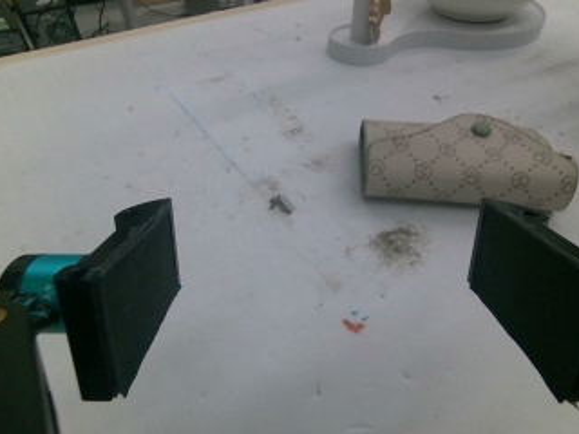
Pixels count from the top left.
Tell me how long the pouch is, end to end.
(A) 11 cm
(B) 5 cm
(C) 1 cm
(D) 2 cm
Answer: (A) 11 cm
